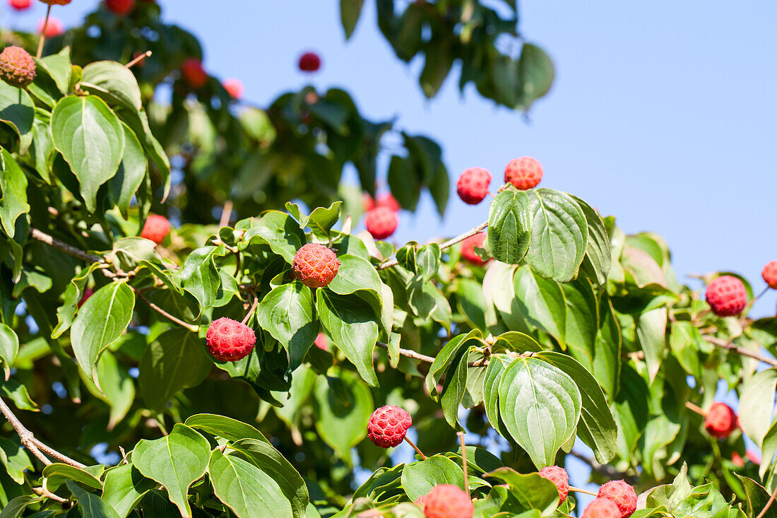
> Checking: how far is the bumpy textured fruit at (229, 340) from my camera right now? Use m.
around 0.476 meters
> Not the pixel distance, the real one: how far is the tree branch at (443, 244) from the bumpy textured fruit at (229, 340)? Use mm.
around 114 millimeters
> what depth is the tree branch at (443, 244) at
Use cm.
around 51.2 centimeters
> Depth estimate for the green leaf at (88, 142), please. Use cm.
around 53.7 centimeters
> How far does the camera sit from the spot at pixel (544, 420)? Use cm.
around 47.1 centimeters
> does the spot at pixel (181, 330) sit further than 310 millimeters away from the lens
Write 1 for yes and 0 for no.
1
